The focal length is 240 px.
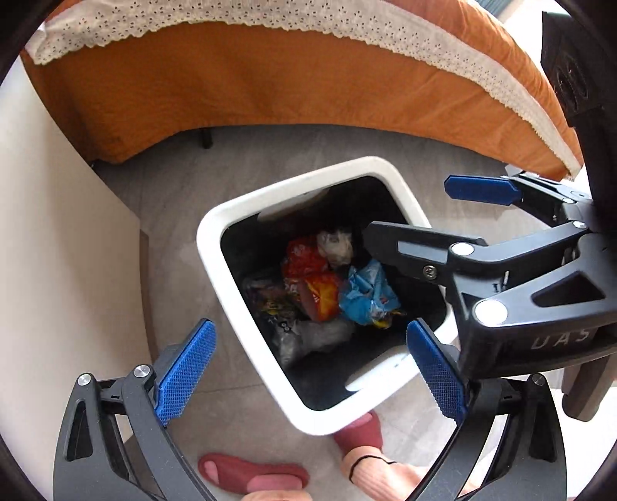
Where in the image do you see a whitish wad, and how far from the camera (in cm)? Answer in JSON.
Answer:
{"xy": [336, 245], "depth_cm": 34.6}

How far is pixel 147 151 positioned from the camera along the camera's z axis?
46.0 centimetres

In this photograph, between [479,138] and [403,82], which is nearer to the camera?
[403,82]

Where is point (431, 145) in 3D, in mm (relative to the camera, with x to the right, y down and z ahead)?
(431, -399, 690)

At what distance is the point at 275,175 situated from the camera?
0.523 metres

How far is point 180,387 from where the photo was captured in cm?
7.0

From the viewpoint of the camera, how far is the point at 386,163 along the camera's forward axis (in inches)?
8.91

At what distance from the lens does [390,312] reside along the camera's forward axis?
0.932 feet

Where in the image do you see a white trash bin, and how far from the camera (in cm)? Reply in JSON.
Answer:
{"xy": [216, 224], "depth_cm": 17.4}

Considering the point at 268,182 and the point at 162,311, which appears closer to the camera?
the point at 162,311

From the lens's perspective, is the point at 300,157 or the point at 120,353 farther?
the point at 300,157

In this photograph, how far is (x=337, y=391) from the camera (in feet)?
0.651

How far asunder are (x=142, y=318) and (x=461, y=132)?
2.690 feet

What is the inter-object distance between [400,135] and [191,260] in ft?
2.326

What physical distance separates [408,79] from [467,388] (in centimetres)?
46.1

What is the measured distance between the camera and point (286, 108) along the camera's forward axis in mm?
381

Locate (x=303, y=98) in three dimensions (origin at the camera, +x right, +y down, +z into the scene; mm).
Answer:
(-10, -287, 356)

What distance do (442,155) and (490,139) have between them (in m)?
0.220

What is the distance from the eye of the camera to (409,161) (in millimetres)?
638
